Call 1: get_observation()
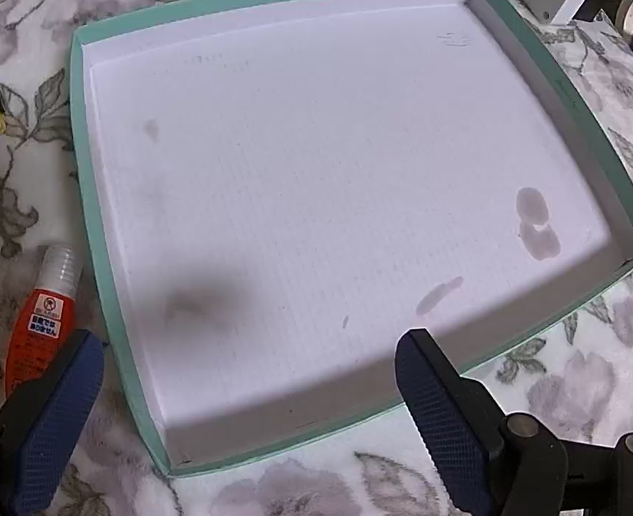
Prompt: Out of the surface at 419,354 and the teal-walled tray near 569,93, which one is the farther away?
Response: teal-walled tray near 569,93

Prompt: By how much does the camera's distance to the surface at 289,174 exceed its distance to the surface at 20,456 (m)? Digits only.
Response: 0.159

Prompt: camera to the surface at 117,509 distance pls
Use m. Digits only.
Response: 0.157

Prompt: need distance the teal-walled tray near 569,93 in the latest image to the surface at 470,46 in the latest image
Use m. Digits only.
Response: 0.077

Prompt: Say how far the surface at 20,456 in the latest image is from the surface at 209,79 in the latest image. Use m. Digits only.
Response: 0.218

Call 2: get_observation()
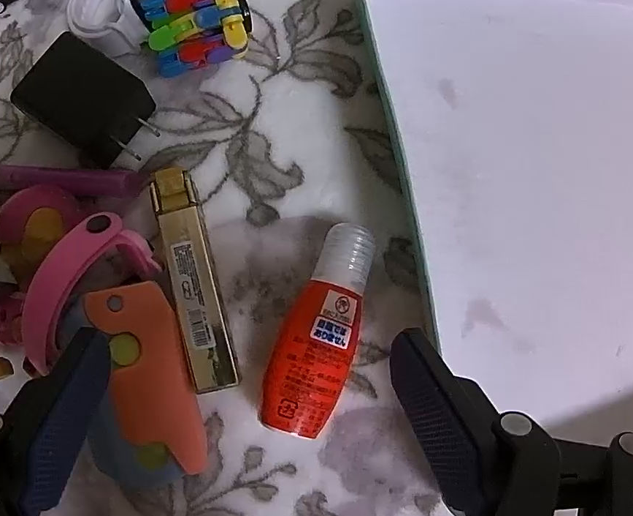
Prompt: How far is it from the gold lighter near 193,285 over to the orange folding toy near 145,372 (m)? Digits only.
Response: 0.033

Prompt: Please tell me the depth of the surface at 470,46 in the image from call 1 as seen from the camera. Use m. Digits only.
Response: 0.278

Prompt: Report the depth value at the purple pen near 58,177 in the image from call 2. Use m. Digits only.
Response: 0.158

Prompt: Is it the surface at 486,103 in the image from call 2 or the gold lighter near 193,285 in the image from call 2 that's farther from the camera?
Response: surface at 486,103 in the image from call 2

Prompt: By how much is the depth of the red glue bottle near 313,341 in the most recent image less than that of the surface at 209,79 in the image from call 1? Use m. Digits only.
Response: 0.087

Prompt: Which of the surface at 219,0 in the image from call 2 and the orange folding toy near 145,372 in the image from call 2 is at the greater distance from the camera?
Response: surface at 219,0 in the image from call 2

